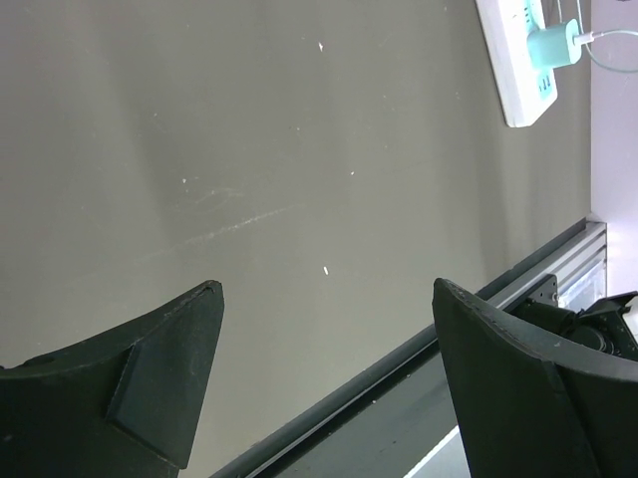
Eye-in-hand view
(1) From this vantage point, how far off is point x=518, y=439 in millimeters? Number only.
Solution: 80
(2) Is the strip @ x=518, y=60 nearer the camera than point x=28, y=123 is? True or false?
Solution: false
(3) The strip @ x=518, y=60 is how far from point x=503, y=106 in millimeters? Number only.
Solution: 54
